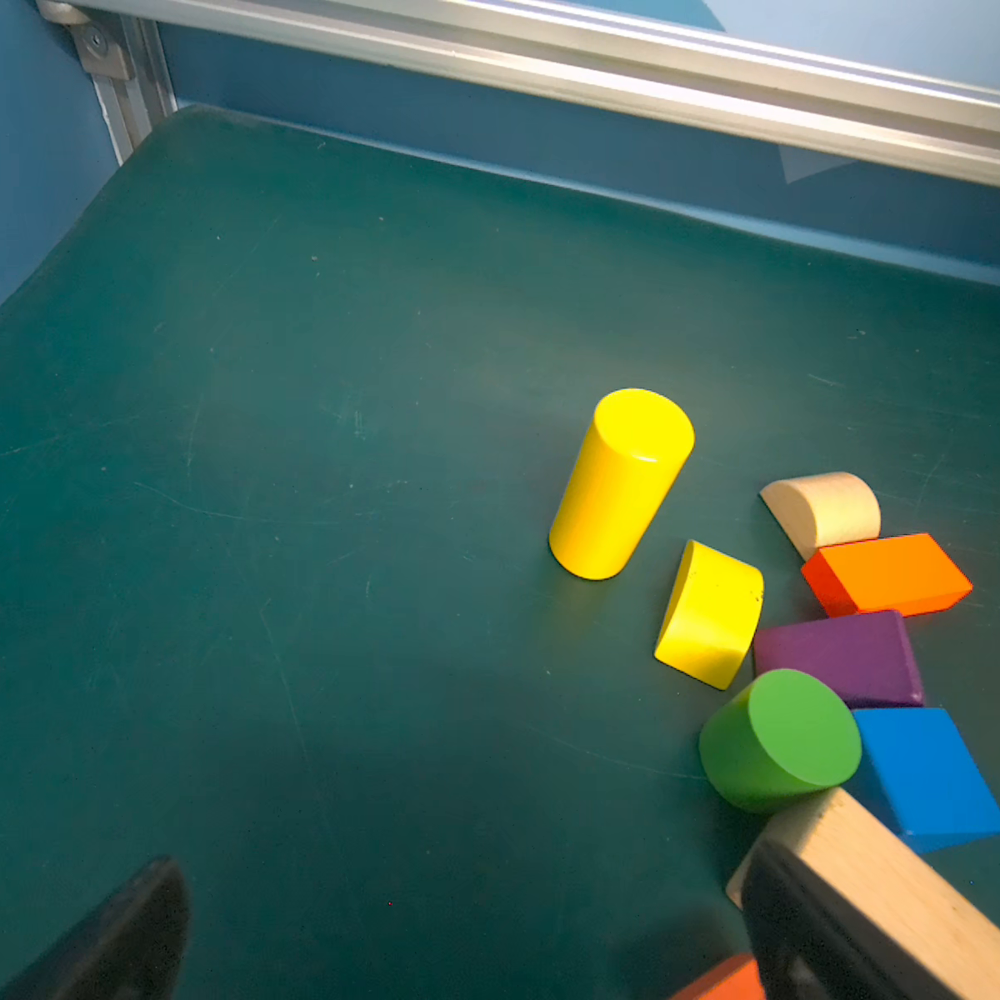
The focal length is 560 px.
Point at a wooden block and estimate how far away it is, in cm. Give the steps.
Location: (886, 574)
Edges: (812, 589), (957, 568)
Apparent size = √((957 - 812)² + (589 - 568)²) = 147 px
True size ≈ 5.2 cm
Distance from the camera = focal length · true size / apparent size = 560 · 5.2 / 147 = 19.8 cm
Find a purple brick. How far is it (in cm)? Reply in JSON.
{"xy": [852, 651], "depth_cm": 17.0}
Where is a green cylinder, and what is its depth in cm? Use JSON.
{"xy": [781, 741], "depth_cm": 14.3}
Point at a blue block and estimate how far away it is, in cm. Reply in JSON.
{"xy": [919, 786], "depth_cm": 14.1}
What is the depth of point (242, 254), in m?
0.29
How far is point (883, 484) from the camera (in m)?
0.24
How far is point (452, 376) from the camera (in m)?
0.25
